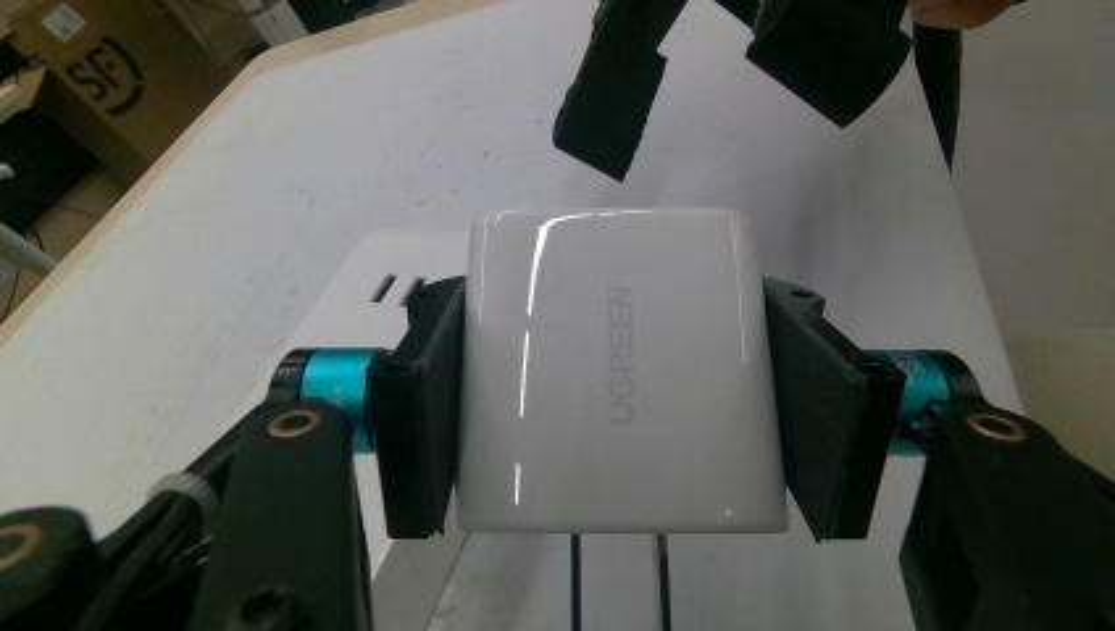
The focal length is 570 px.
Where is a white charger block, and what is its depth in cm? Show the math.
Location: (621, 421)
Opposite edges: (621, 211), (621, 532)
Size in pixels = 532 - 211 = 321 px
Actual size ~ 4.3 cm
Distance from the camera = focal length * actual size / size in pixels = 570 * 4.3 / 321 = 7.6 cm
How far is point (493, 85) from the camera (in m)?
0.347
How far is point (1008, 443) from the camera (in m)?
0.056
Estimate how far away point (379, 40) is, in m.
0.467
